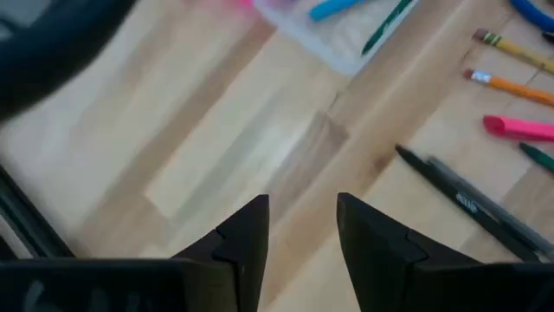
fingertip plane to the grey-black pen at [481, 200]: 111 mm
the grey-black pen at [481, 200] left/right from fingers: right 160 mm
